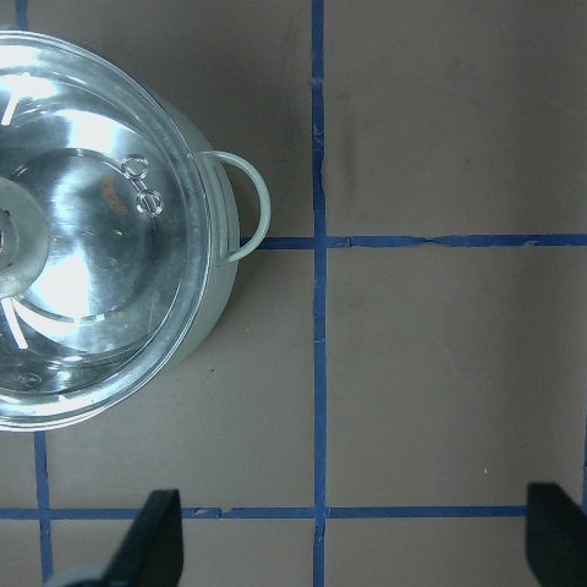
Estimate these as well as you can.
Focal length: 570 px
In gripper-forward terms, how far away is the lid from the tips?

0.236 m

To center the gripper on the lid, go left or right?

left

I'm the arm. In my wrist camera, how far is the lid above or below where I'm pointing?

0.073 m up

